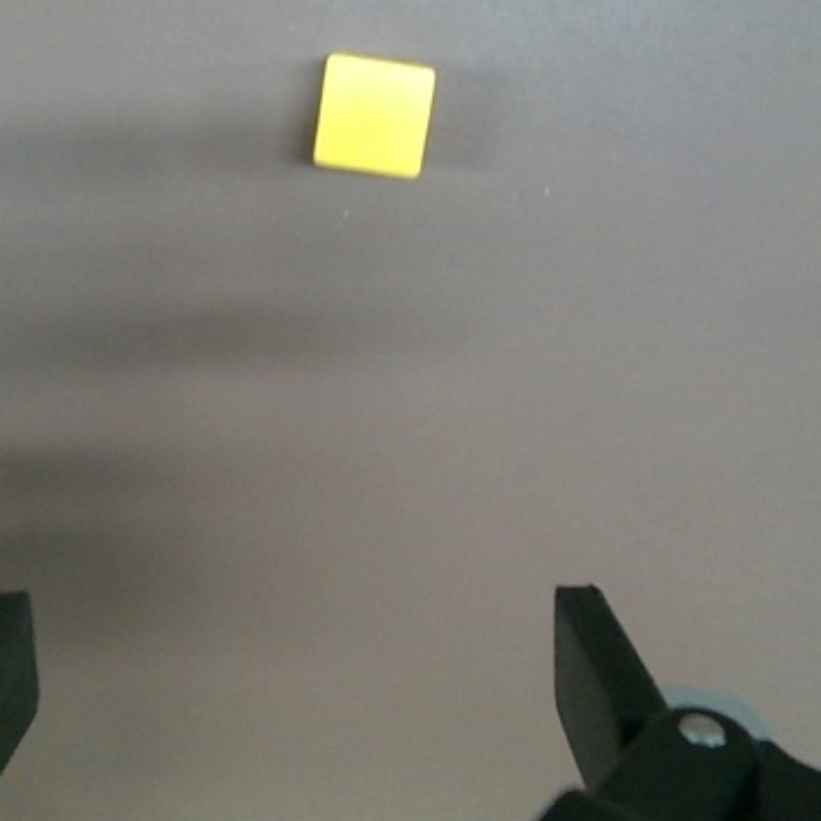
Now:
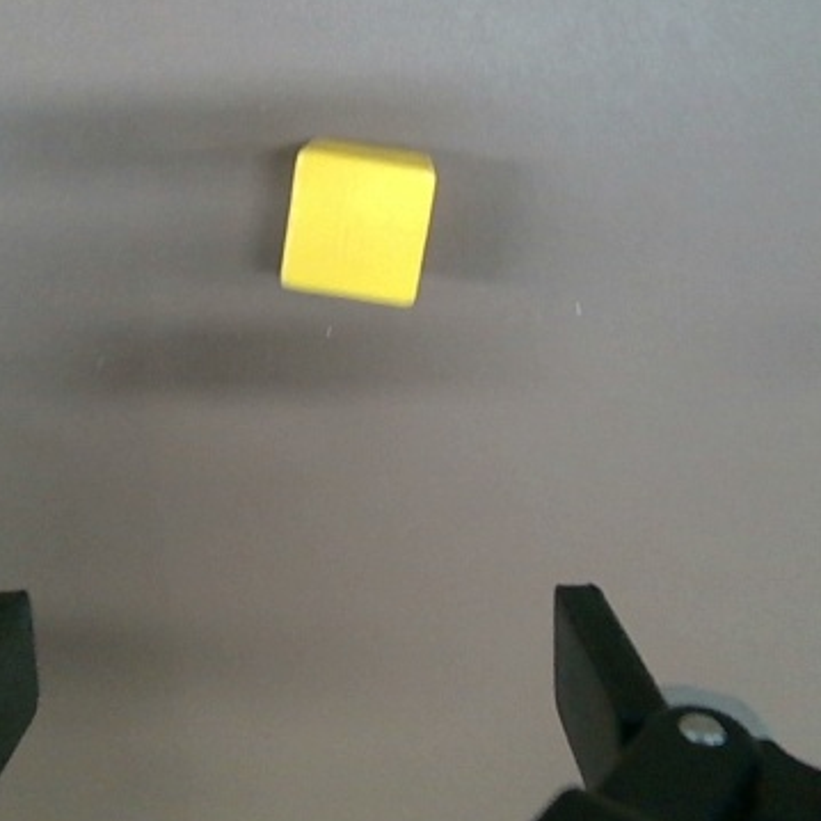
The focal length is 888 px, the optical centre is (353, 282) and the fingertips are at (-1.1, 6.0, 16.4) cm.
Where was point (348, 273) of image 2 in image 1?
[366, 153]
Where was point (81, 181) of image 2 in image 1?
[142, 90]
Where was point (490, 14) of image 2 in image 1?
out of view
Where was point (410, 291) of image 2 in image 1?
[416, 165]
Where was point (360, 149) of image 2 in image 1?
[373, 58]
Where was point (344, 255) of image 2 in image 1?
[364, 139]
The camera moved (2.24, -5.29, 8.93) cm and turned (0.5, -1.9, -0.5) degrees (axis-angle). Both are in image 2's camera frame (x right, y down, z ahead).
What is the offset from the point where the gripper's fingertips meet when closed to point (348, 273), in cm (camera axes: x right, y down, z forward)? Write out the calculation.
Same point in image 1: (366, 153)
Lens distortion: small
With the camera's turn undone = (366, 153) rotated by (-0.5, 1.9, 0.5) degrees = (397, 161)
Shift in y = 161 - 273 = -112 px
Pixels from centre = 161 - 282 = -121 px
Depth = (focal length · move down - pixels from centre · move ahead) / shift = (888 · (-5.29) - (-121) · 8.93) / (-112) = (-4697.52 - (-1080.53)) / (-112) = -3616.99 / (-112) = 32.3 cm
Right of the camera = (x - centre x) · depth / focal length = (348 - 353) · 32.3 / 888 = -0.2 cm
Down from the camera = (y - centre y) · depth / focal length = (273 - 282) · 32.3 / 888 = -0.3 cm
Offset = (right, down, depth) - fingertips = (-0.2, -0.3, 32.3) - (-1.1, 6.0, 16.4) = (0.9, -6.3, 15.9) cm
Is that point where the fingertips would close? no
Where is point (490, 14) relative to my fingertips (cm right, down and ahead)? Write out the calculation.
Same point in image 1: out of view, so can't triangulate
Estimated depth ≈ 34.2 cm
Right of the camera = (x - centre x) · depth / focal length = (490 - 353) · 34.2 / 888 = 5.3 cm
Down from the camera = (y - centre y) · depth / focal length = (14 - 282) · 34.2 / 888 = -10.3 cm
Offset = (right, down, depth) - fingertips = (5.3, -10.3, 34.2) - (-1.1, 6.0, 16.4) = (6.4, -16.3, 17.8) cm
Is that point where the fingertips would close? no
